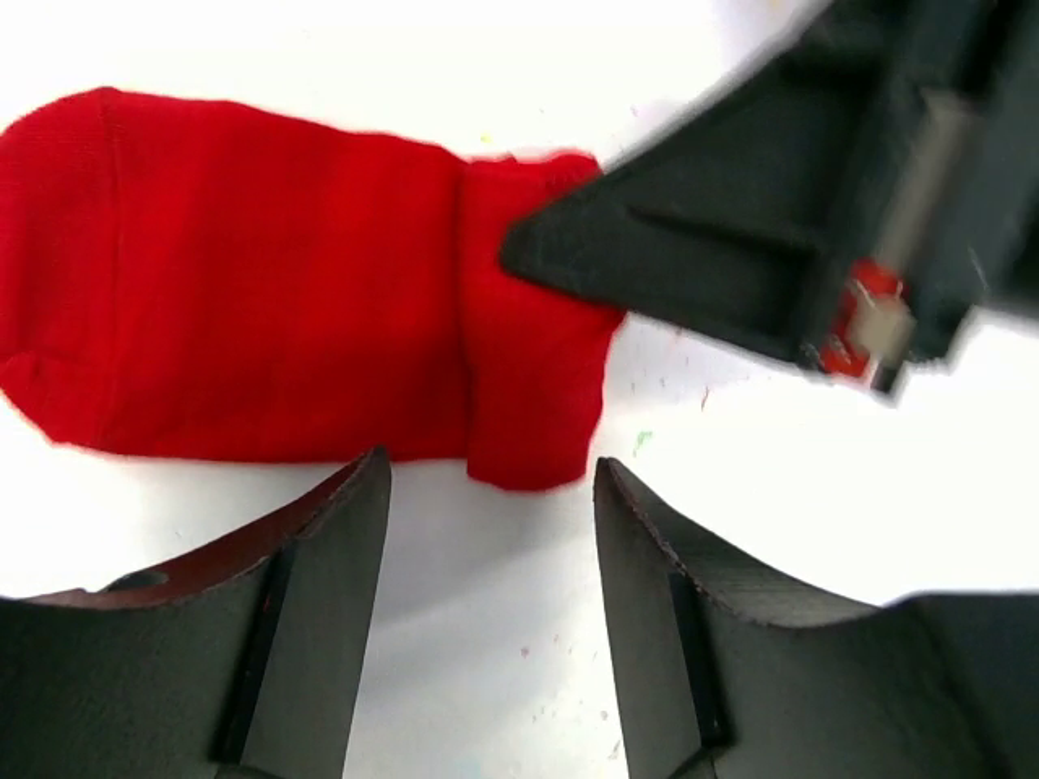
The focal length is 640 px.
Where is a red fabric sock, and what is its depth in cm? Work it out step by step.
Position in the image: (239, 283)
Opposite edges: (289, 461), (319, 126)
Size in pixels = √((319 − 289)² + (461 − 126)²) = 336 px
Actual size ≈ 8.2 cm
Depth = focal length × actual size / size in pixels = 640 × 8.2 / 336 = 15.6 cm
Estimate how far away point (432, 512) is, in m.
0.18
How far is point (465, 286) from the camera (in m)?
0.16
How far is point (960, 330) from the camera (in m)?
0.10
